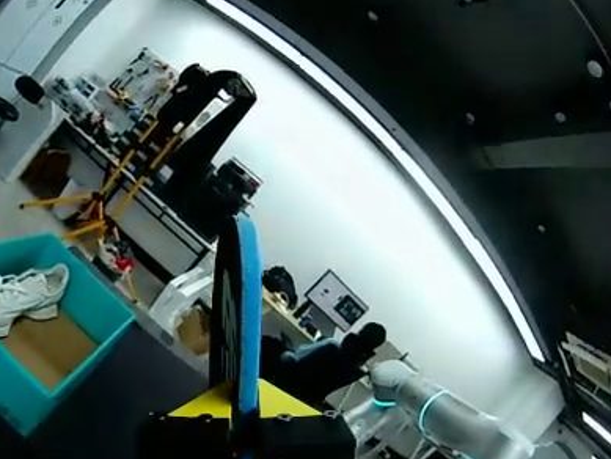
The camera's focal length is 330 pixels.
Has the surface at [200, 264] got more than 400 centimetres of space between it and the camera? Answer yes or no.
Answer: no
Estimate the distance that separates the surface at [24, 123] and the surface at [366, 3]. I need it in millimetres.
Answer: 3172 millimetres
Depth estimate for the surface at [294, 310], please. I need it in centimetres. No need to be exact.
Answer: 301 centimetres
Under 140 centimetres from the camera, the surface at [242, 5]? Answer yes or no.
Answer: no
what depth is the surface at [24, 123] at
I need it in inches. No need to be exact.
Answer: 77 inches
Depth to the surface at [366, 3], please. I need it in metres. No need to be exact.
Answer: 2.48 metres
